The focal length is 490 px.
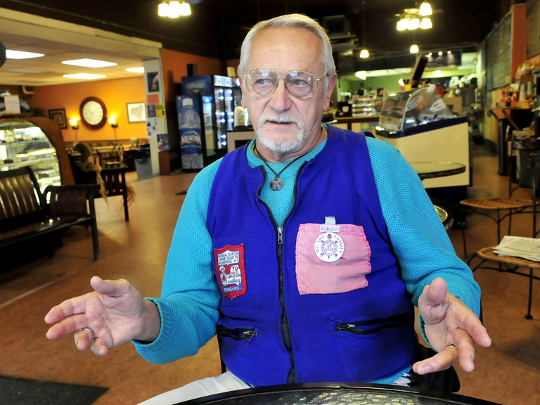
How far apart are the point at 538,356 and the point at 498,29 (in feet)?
36.5

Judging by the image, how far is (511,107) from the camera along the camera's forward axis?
7821mm

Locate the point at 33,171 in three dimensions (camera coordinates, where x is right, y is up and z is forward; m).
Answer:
(-2.56, 0.33, 5.28)

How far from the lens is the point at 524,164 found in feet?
21.2

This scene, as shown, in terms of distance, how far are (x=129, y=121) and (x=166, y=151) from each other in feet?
19.0

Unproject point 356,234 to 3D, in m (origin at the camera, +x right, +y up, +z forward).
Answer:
(0.23, -0.09, 1.30)

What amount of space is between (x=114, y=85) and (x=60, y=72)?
10.2 feet

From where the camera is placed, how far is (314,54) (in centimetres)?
142

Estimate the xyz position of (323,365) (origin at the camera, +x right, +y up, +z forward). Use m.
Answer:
(0.13, -0.41, 1.24)

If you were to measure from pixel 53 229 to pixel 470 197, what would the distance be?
5017 mm

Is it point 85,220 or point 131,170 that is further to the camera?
point 131,170

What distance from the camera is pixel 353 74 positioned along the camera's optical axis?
16.9m

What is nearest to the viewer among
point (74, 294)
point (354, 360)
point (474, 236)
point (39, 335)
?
point (354, 360)

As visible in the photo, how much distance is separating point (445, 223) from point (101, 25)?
29.6ft

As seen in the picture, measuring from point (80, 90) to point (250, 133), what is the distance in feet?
38.7

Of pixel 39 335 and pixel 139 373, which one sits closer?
pixel 139 373

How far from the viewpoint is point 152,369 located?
8.63 feet

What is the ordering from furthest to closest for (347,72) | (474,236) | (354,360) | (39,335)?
(347,72) → (474,236) → (39,335) → (354,360)

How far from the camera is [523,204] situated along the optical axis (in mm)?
3598

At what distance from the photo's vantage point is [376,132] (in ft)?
19.2

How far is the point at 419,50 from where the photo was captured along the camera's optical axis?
1503 centimetres

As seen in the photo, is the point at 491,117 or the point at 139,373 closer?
the point at 139,373

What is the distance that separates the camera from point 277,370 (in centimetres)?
126
